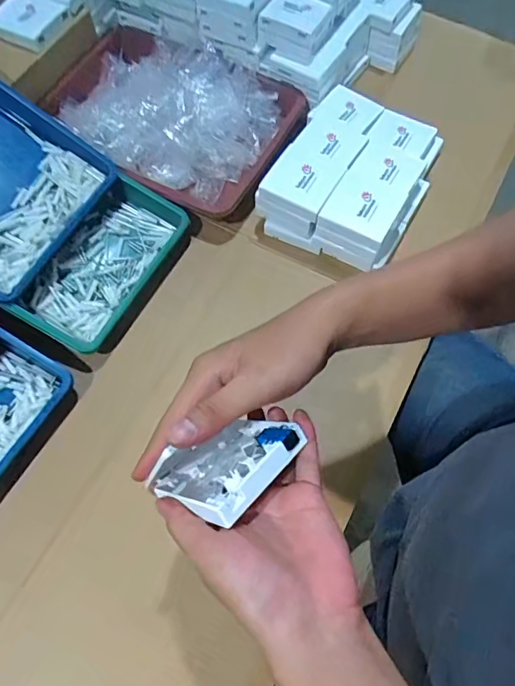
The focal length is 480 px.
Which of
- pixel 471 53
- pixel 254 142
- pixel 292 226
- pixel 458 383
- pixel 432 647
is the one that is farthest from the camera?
pixel 471 53

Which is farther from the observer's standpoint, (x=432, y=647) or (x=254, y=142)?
(x=254, y=142)

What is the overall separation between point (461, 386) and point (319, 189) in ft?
0.97

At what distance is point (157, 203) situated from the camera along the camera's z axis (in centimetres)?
65.4

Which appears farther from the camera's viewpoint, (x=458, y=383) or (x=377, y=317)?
(x=458, y=383)

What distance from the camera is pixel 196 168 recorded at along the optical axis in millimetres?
694

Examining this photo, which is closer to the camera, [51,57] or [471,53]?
[51,57]

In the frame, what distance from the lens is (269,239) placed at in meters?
0.68

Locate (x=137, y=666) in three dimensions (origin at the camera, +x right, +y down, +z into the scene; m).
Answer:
(-0.124, 0.336, 0.503)

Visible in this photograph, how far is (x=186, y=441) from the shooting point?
28.4 cm

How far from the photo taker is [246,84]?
0.71 m

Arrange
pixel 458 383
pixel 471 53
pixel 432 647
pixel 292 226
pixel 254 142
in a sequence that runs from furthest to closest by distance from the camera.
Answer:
pixel 471 53, pixel 254 142, pixel 292 226, pixel 458 383, pixel 432 647

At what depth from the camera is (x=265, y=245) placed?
0.68 metres

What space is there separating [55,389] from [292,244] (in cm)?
35.7

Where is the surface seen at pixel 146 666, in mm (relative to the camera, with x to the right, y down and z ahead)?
(-116, 337, 503)

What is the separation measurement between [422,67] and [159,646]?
0.96 meters

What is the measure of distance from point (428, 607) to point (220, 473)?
162 mm

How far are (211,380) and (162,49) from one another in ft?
2.05

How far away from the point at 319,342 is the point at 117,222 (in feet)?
1.43

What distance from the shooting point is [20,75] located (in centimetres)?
68.3

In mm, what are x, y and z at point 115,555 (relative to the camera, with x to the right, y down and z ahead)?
(-169, 254, 578)

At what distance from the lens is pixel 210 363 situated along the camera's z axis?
0.33 metres

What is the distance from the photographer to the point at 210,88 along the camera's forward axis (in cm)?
69.3
